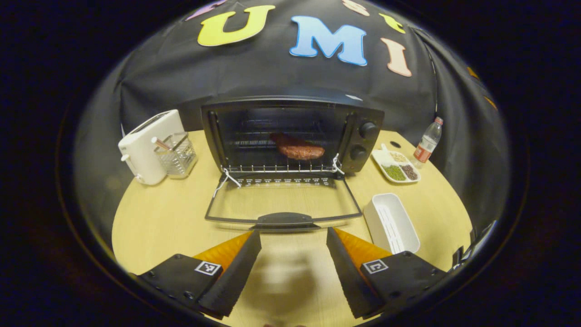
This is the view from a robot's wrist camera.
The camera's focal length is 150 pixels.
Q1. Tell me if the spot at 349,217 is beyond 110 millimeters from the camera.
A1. Yes

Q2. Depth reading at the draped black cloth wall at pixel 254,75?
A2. ~461 millimeters

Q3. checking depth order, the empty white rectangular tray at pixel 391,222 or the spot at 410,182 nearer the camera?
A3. The empty white rectangular tray at pixel 391,222

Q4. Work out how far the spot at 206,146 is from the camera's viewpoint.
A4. ~466 millimeters

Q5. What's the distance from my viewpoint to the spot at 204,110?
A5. ~209 millimeters

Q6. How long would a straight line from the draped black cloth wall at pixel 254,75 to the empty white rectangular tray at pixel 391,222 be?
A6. ~707 millimeters

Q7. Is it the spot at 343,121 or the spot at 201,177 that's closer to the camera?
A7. The spot at 343,121

